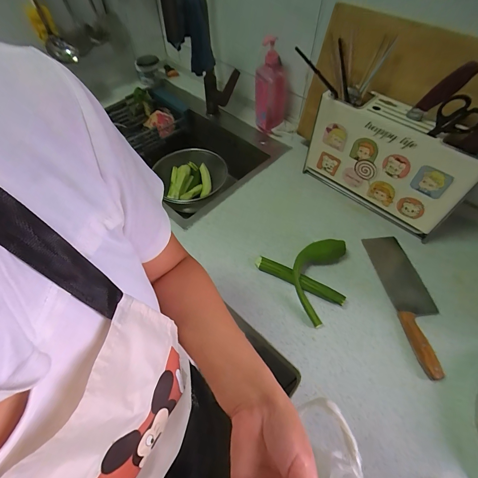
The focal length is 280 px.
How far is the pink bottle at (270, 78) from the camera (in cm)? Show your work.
Edges: (270, 35), (270, 132)
True size: about 29.0 cm
Size in the image = 132 - 35 = 97 px
Depth = focal length * true size / size in the image = 280 * 29.0 / 97 = 83.7 cm
